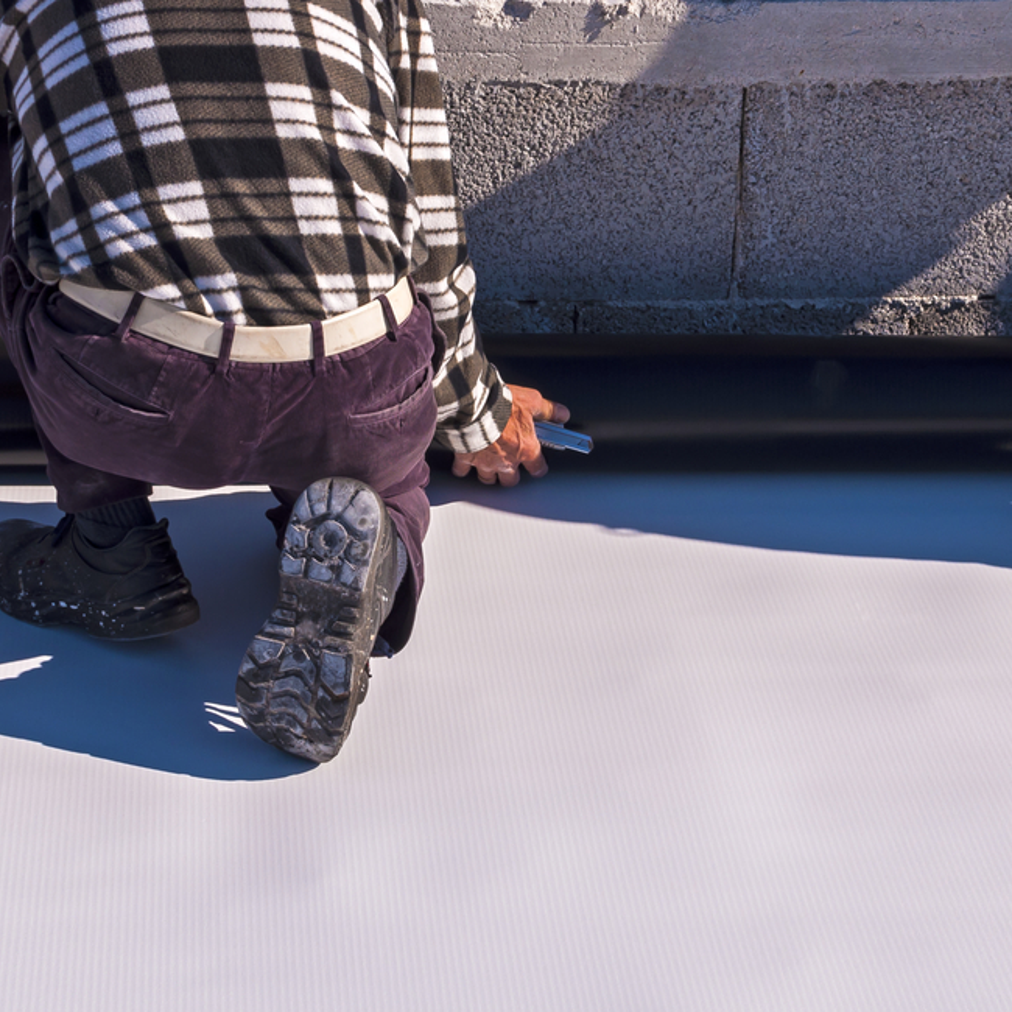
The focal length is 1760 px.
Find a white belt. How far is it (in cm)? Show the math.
Location: (245, 337)
Opposite edges: (61, 293), (400, 321)
Size in pixels = sqrt((400 - 61)^2 + (321 - 293)^2) = 340 px
Actual size ≈ 30.3 cm
Distance = focal length * actual size / size in pixels = 1760 * 30.3 / 340 = 156.8 cm
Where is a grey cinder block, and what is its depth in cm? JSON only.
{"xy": [910, 189], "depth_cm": 233.5}
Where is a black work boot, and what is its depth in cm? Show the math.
Location: (323, 621)
Opposite edges: (288, 749), (357, 481)
Size in pixels = sqrt((357 - 288)^2 + (749 - 481)^2) = 277 px
Actual size ≈ 26.2 cm
Distance = focal length * actual size / size in pixels = 1760 * 26.2 / 277 = 166.5 cm
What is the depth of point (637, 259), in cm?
239.7
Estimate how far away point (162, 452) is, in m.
1.626
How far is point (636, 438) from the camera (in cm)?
216.7
